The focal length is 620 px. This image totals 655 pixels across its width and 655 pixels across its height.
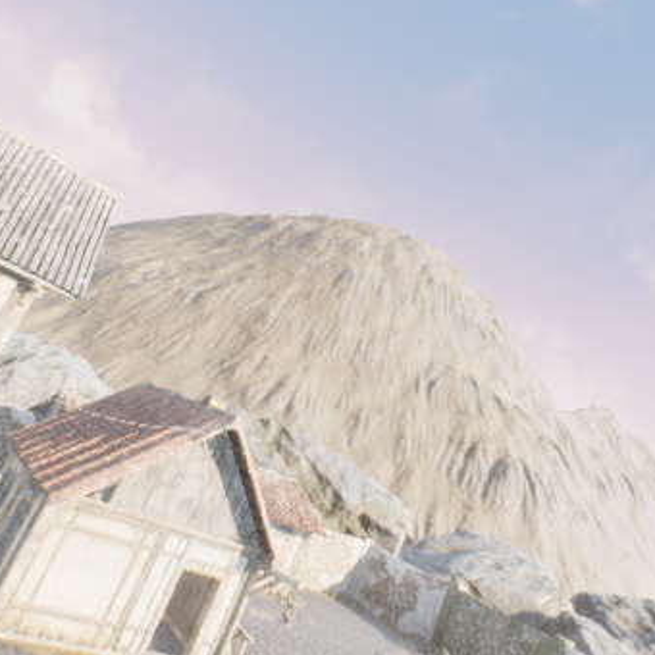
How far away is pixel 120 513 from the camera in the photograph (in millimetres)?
15689

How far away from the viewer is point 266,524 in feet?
55.6

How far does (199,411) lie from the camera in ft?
58.7

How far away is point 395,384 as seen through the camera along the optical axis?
241 feet

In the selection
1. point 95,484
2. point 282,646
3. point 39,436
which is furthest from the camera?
point 282,646

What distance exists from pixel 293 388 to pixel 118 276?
29.6 metres

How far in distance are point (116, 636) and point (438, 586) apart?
20.3 metres

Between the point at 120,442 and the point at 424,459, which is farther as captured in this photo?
the point at 424,459

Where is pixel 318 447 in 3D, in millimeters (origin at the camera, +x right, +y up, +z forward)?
(-340, -7798, 41839)

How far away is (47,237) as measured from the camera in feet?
47.4

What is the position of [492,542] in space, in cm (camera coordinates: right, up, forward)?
(1047, -1329, 3906)

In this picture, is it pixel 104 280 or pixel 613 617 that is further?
pixel 104 280

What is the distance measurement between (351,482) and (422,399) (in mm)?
34161

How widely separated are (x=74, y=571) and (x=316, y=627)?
13.9 meters

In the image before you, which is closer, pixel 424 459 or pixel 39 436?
pixel 39 436

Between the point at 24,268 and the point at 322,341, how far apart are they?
203 ft

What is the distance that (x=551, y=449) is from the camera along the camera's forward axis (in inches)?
2956

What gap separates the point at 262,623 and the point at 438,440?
4509 cm

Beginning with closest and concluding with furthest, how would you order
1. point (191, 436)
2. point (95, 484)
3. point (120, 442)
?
point (95, 484) → point (191, 436) → point (120, 442)

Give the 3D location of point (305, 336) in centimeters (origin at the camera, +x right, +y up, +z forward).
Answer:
(-230, -84, 7510)

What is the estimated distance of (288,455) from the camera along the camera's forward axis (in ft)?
133

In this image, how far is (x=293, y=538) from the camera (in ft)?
95.8

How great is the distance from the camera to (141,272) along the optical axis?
269 ft
